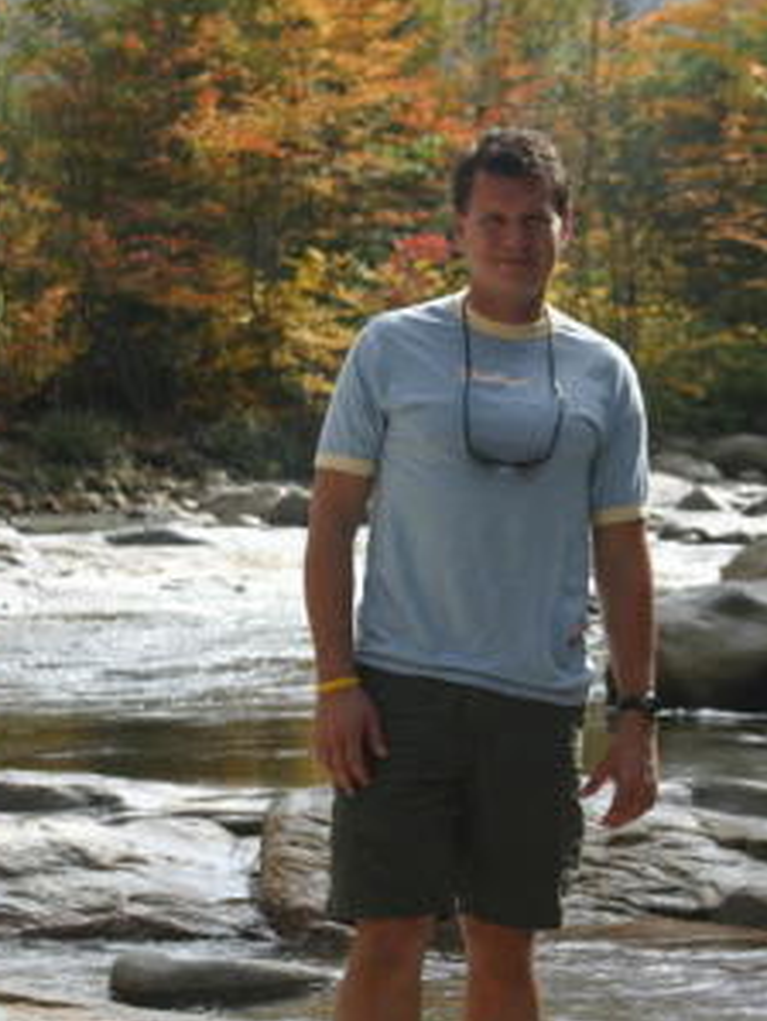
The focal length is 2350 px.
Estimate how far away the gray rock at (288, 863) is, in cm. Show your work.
Endpoints: (295, 789), (292, 938)
Physical size ~ 33.9 cm
Apparent size = sqrt((295 - 292)**2 + (938 - 789)**2) = 149 px
Depth = focal length * physical size / apparent size = 2350 * 33.9 / 149 = 534.7 cm
